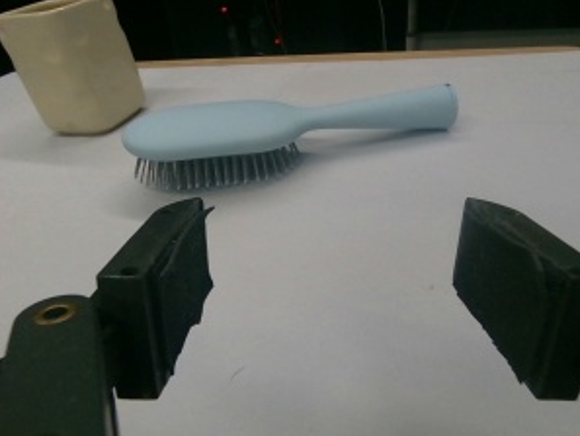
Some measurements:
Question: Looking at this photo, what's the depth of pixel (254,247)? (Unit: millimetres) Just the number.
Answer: 226

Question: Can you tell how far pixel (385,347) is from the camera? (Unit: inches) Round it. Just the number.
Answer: 6

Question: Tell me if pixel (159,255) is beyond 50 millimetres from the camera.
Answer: yes

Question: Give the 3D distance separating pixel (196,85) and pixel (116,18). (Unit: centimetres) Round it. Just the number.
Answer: 11

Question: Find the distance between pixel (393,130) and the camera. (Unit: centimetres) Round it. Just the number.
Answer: 31

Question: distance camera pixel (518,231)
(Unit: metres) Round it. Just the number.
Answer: 0.08

